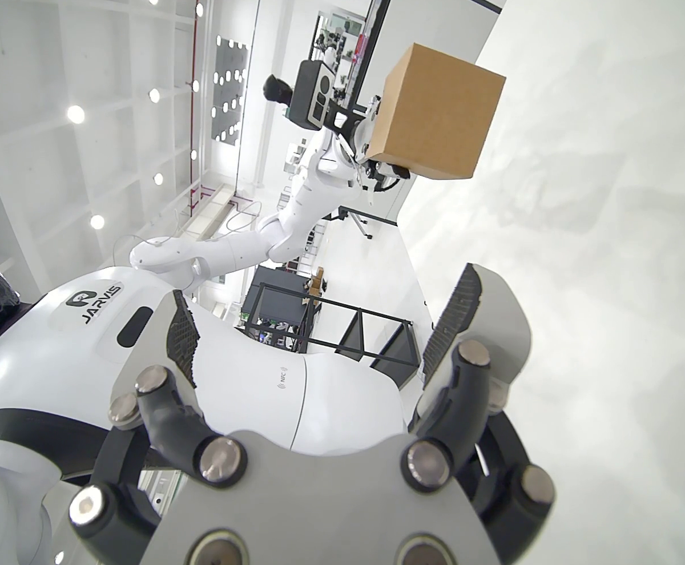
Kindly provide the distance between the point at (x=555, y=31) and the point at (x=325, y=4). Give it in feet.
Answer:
21.0 ft.
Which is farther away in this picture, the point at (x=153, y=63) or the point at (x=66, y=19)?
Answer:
The point at (x=153, y=63).
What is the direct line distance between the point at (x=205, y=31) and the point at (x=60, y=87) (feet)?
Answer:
10.0 ft.
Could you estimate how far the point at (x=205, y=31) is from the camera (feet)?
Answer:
16.5 ft.
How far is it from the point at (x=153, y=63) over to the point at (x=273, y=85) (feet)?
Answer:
15.1 ft.
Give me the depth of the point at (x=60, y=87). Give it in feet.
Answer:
11.3 ft.
